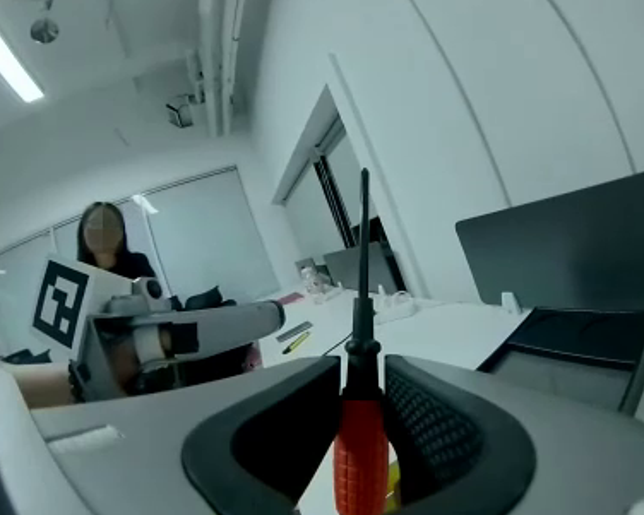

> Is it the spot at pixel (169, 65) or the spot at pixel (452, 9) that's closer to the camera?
spot at pixel (452, 9)
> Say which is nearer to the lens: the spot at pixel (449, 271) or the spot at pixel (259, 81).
spot at pixel (449, 271)
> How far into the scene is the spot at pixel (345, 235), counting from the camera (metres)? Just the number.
1.87
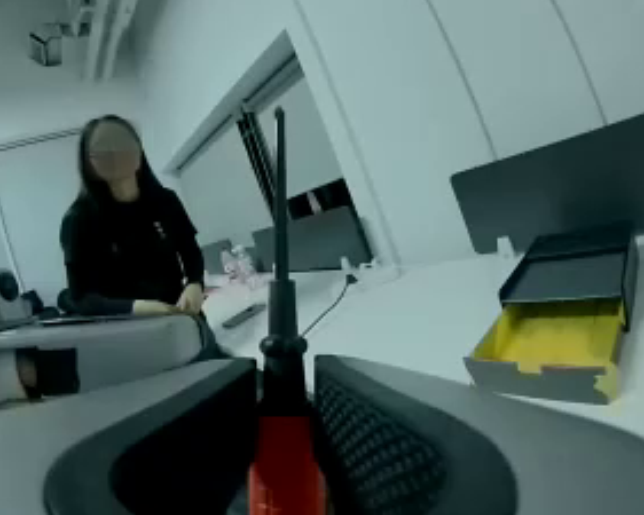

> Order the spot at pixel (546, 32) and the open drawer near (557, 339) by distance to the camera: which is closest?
open drawer near (557, 339)
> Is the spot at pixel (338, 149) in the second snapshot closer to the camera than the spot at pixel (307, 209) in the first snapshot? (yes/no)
Yes
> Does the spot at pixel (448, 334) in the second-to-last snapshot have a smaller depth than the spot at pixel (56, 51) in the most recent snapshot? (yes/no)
Yes
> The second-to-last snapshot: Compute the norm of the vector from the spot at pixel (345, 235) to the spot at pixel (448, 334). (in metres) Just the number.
1.34
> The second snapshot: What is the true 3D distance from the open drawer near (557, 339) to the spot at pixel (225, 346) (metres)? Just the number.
0.84
